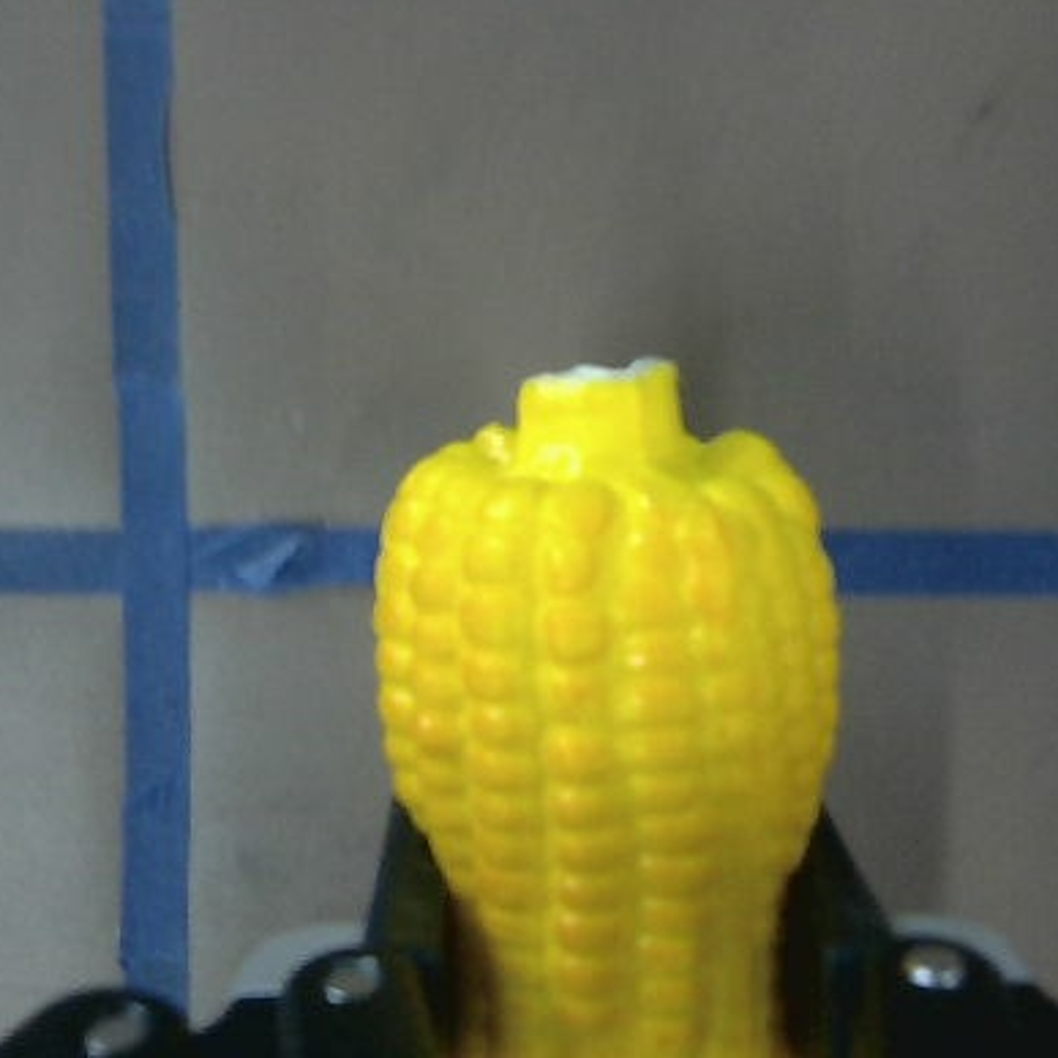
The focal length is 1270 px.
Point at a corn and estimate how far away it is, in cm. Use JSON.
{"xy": [609, 614], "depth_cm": 12.7}
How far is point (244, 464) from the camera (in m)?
0.188
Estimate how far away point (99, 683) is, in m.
0.190
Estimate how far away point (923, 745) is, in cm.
19.0
